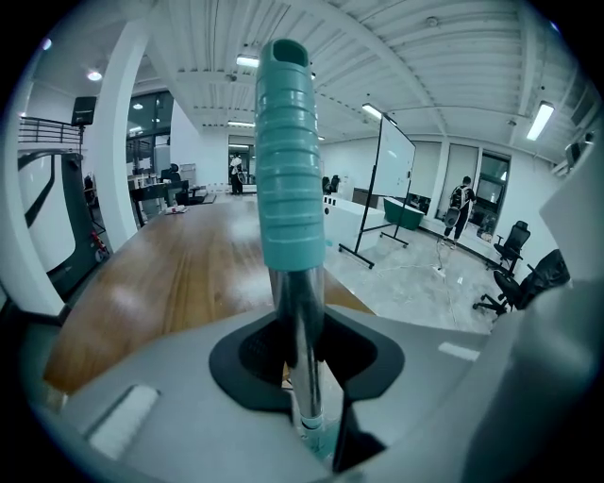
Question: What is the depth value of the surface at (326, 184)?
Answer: 220 in.

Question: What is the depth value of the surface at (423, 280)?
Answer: 55 in.

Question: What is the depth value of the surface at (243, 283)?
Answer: 10 in.

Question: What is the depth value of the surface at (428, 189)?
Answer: 121 in.

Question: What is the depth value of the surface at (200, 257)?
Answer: 12 in.

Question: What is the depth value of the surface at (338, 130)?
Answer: 164 in.

